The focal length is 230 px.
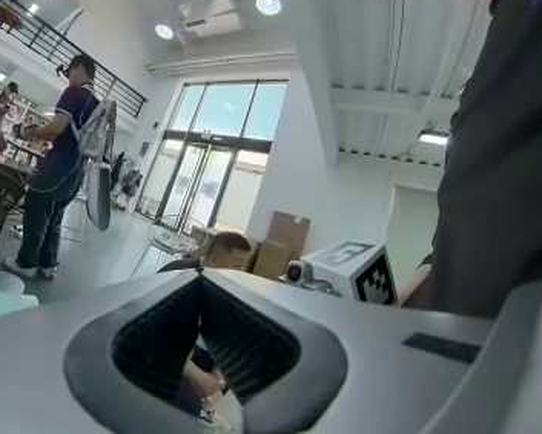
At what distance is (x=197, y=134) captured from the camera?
5.560 metres

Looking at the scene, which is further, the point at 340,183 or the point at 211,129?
the point at 211,129

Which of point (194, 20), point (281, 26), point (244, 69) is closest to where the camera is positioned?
point (194, 20)

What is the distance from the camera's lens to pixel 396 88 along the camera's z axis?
220.5cm

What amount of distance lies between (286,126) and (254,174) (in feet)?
4.030

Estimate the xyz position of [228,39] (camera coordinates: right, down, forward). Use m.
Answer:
(-0.841, -4.518, 4.782)

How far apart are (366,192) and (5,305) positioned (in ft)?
14.640

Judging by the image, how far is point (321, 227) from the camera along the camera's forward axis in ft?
13.891

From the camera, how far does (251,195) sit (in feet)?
16.387

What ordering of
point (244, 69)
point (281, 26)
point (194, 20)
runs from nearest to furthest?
point (194, 20) < point (281, 26) < point (244, 69)

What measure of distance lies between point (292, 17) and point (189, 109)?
5.285 m

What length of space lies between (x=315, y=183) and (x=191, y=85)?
185.93 inches

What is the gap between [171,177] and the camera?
5.602 metres

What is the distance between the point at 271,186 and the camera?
458.6cm

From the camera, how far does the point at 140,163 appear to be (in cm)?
560.1

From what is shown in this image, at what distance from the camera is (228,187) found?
5186 millimetres

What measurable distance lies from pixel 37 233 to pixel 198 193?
4427 millimetres

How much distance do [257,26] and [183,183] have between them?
14.241ft

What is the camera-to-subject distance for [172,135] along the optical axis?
577.5 cm

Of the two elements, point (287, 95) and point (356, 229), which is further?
point (287, 95)

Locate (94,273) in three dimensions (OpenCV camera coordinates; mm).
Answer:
(-1576, 633, 1801)

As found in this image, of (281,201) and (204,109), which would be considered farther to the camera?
(204,109)

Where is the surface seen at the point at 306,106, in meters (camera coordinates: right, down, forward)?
(0.828, -2.222, 4.584)
